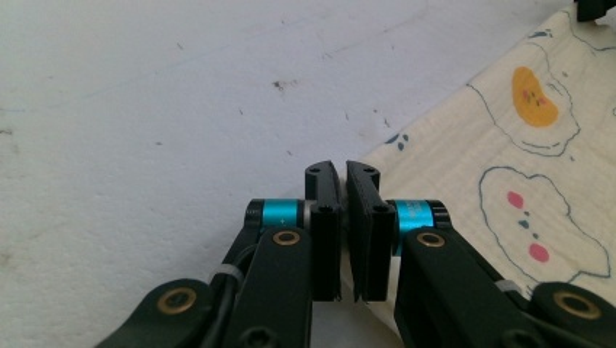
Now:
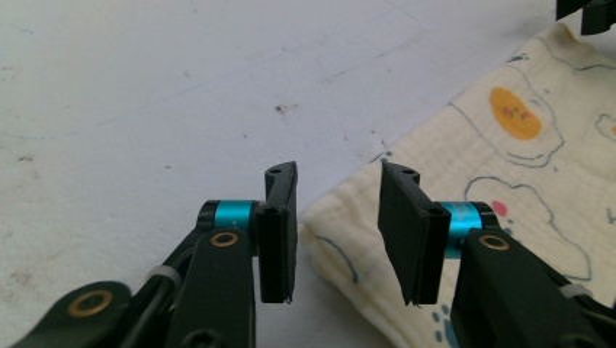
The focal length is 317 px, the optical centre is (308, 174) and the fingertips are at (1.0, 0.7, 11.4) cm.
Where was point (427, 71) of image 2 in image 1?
[434, 49]
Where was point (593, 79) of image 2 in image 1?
[611, 61]
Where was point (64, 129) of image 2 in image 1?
[47, 101]
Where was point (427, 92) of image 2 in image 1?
[435, 71]
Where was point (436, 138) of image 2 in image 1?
[451, 124]
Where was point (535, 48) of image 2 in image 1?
[559, 23]
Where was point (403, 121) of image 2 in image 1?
[407, 100]
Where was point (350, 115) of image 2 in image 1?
[352, 92]
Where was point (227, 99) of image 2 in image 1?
[222, 73]
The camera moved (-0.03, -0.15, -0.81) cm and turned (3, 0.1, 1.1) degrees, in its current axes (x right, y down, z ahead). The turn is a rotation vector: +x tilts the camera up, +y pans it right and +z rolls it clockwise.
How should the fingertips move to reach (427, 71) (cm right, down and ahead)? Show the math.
Same point in image 1: (434, 49)
Lens distortion: small
Without the rotation = (434, 49) rotated by (-3, -0.1, -1.1) degrees = (429, 66)
Disparity in y = 66 - 71 = -5 px, too small to triangulate
Depth by eye ~ 21.9 cm
Right of the camera = (x - centre x) * depth / focal length = (427 - 308) * 21.9 / 317 = 8.2 cm
Down from the camera = (y - centre y) * depth / focal length = (71 - 174) * 21.9 / 317 = -7.1 cm
From the fingertips = (right, down, depth) - fingertips = (8.2, -7.1, 21.9) - (1.0, 0.7, 11.4) = (7.2, -7.8, 10.5) cm
Would closing now pinch that exact spot? no
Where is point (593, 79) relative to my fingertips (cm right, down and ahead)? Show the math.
Same point in image 1: (611, 61)
Lens distortion: small, but the parallax is too slight for a reliable depth
Depth by eye ~ 24.1 cm
Right of the camera ~ 21.9 cm
Down from the camera ~ -7.3 cm
From the fingertips = (right, down, depth) - fingertips = (21.9, -7.3, 24.1) - (1.0, 0.7, 11.4) = (20.9, -8.0, 12.7) cm
Would closing now pinch that exact spot? no
